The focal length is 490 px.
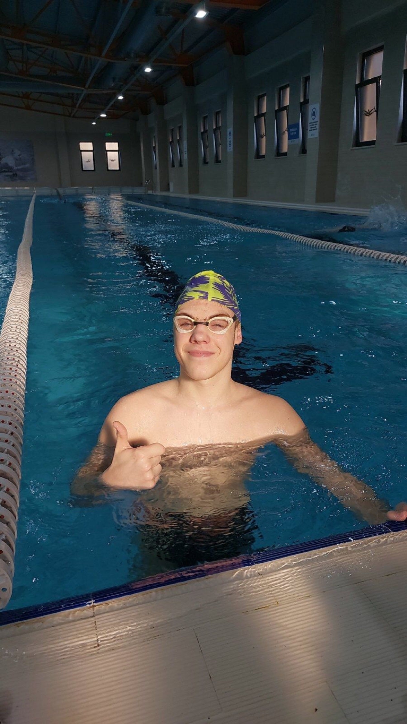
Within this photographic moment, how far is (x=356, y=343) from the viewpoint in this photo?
15.2ft

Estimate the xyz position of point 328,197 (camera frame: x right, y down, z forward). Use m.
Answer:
(3.67, -4.82, 14.36)

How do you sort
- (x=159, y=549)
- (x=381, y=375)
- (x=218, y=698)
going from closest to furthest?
(x=218, y=698) < (x=159, y=549) < (x=381, y=375)

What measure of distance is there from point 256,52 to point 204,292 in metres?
17.9

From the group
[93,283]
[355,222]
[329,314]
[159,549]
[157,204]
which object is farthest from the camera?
[157,204]

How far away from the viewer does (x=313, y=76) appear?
13133mm

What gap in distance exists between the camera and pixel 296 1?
45.1 ft

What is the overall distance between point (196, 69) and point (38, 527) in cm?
2437

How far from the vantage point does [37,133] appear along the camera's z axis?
31.9 meters

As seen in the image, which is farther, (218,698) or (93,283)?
(93,283)

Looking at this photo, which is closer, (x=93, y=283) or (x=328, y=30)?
(x=93, y=283)

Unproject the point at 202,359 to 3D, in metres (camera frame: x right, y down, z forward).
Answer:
(0.00, -0.01, 1.96)

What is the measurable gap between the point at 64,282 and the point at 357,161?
369 inches

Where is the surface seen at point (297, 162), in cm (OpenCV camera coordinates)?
(297, -630, 1544)

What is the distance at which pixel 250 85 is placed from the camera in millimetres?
17766

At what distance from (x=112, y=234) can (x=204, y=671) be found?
11.8 m

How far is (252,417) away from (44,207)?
20112 millimetres

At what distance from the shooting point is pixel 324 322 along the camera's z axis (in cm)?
523

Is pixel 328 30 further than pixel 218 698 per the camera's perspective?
Yes

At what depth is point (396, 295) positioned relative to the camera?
605 cm

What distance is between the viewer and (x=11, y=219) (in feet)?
50.7

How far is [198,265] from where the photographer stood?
810cm

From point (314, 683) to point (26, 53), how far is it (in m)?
26.2
